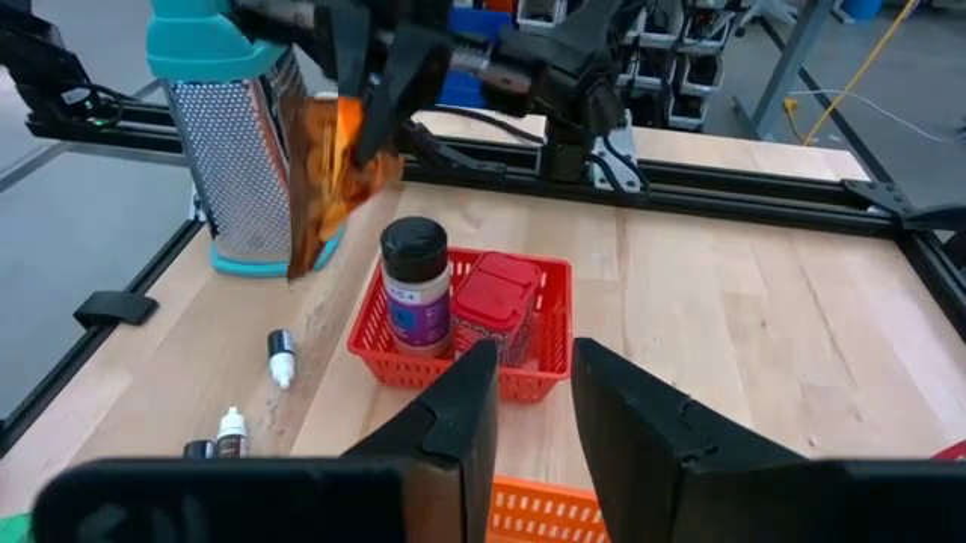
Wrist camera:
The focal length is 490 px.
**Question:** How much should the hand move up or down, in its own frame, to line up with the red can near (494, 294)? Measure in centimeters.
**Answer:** The up/down move of the end effector in its own frame that lines it up with the red can near (494, 294) is 7.3 centimeters down.

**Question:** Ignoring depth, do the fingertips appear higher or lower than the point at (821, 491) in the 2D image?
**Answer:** The fingertips are higher in the 2D image.

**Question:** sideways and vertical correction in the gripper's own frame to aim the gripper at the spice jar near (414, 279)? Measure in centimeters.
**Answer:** You'd move 5.5 centimeters to the left and 5.5 centimeters down.

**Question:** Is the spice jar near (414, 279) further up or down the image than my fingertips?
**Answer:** In the image, the spice jar near (414, 279) appears further up.

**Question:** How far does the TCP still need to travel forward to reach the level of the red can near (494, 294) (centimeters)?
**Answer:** About 20.8 centimeters along the axis.

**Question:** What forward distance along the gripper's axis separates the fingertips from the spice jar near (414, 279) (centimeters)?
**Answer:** Looks like 19.2 centimeters.

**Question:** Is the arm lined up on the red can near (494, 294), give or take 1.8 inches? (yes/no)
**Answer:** No.

